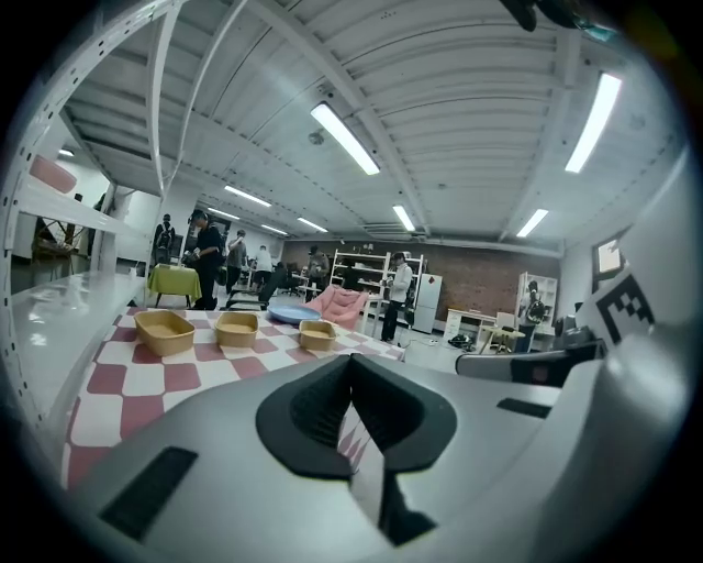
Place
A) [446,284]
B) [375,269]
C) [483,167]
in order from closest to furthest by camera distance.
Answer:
[483,167] < [446,284] < [375,269]

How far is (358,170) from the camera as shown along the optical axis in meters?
2.65

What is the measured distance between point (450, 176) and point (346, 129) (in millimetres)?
1836

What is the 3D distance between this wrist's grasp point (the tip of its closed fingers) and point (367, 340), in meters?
0.57

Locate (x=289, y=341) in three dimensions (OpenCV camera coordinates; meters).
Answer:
(-0.184, 0.205, 0.480)

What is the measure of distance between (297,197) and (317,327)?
4.27 metres

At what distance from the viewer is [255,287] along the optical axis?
4506 mm

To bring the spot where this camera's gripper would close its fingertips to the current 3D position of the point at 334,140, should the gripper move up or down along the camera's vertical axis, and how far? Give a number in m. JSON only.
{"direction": "up", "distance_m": 2.000}

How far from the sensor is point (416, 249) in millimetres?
4827

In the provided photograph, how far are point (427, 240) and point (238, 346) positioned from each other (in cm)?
507.2

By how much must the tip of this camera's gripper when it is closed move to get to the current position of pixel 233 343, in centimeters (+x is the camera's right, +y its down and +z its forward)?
(-29.9, 11.9, 24.3)

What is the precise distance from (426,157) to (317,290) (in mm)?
3135

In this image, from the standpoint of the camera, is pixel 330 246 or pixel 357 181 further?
pixel 330 246

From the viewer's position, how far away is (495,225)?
10.275 ft

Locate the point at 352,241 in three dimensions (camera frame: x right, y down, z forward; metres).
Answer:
(0.117, -1.215, 5.770)

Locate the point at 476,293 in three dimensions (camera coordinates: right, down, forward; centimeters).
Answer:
(346.5, 47.3, 384.8)

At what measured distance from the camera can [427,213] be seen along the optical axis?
3.61 meters

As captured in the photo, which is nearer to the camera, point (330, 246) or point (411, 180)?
point (411, 180)

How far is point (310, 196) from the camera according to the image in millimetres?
3888

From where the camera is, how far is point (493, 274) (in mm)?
3693

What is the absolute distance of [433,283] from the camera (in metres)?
4.03

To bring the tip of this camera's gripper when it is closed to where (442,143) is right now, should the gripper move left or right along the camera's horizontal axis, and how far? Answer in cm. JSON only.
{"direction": "right", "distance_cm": 118.9}

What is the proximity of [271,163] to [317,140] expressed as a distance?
136.3 cm

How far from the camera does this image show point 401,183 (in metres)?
2.42

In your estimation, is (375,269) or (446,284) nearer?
(446,284)

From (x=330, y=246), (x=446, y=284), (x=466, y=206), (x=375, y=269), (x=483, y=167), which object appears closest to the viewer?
(x=483, y=167)

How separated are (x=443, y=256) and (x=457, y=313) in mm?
1680
